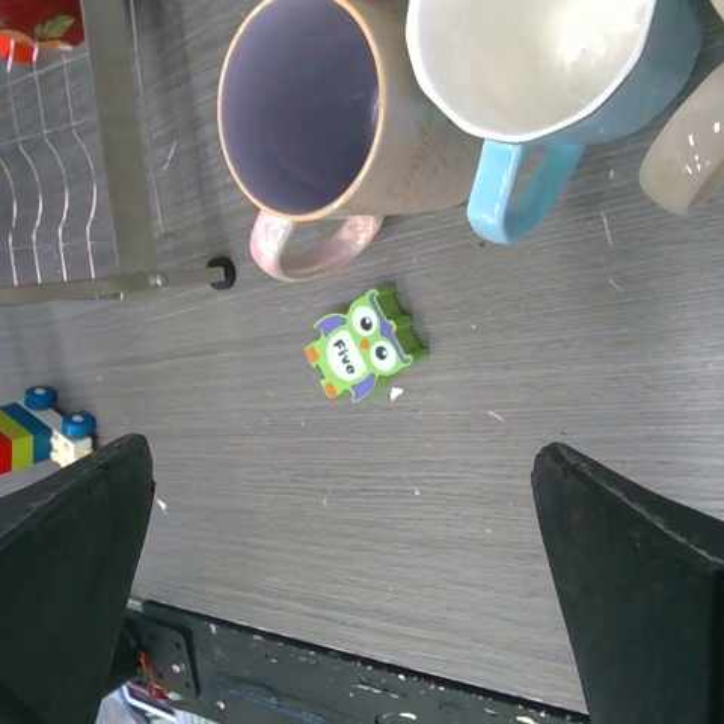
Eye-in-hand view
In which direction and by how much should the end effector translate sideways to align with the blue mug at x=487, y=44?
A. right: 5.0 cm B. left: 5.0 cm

A

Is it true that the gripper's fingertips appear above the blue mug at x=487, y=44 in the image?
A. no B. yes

A

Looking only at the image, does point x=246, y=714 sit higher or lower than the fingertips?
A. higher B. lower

B

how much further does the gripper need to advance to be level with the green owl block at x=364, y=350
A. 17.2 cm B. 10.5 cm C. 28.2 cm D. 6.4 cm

A

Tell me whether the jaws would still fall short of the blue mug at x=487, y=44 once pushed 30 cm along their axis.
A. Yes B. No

B

